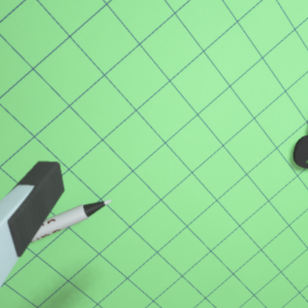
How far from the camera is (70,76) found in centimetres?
19.3

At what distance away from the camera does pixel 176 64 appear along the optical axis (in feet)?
0.64

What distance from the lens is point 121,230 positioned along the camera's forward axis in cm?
22.0

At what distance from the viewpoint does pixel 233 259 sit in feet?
0.77

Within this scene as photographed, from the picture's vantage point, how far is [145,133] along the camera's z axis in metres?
0.20

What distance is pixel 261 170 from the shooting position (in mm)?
219

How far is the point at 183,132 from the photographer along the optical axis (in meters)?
0.21

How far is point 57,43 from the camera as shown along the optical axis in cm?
18.8

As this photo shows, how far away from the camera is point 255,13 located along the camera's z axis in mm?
193

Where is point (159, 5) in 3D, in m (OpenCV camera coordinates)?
(0.003, -0.090, 0.187)

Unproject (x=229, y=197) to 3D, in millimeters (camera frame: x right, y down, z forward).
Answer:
(55, 31, 222)
